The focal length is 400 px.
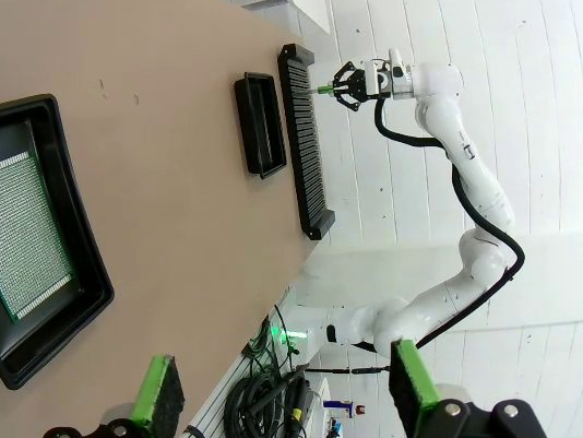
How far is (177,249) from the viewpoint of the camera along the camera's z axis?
476 mm

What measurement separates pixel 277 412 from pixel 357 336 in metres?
0.315

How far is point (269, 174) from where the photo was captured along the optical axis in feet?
2.362

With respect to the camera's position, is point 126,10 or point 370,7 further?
point 370,7

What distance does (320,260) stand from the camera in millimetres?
2249

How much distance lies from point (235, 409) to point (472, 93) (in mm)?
1803

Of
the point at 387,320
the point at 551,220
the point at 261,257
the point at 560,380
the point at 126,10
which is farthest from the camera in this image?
the point at 560,380

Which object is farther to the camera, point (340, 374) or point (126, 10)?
point (340, 374)

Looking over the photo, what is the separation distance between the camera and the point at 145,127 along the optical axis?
0.429m

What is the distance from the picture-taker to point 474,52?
1.755 metres

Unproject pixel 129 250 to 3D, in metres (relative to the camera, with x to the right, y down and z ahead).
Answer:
(-0.171, 0.032, 0.393)

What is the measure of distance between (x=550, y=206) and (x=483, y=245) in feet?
4.464

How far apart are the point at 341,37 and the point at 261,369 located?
5.543 ft

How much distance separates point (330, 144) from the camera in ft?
6.903

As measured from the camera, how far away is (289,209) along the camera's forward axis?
890 millimetres

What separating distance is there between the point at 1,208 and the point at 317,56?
198.8cm

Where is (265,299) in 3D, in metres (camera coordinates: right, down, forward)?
(-0.048, 0.151, 0.729)

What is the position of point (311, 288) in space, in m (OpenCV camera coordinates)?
(0.118, 0.409, 2.290)

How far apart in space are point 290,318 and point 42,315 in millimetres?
919

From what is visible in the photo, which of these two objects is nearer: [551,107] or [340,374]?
[551,107]

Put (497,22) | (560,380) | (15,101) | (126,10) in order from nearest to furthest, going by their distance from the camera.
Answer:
(15,101) → (126,10) → (497,22) → (560,380)

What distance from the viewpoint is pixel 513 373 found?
2041 millimetres

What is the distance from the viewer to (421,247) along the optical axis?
2.048m
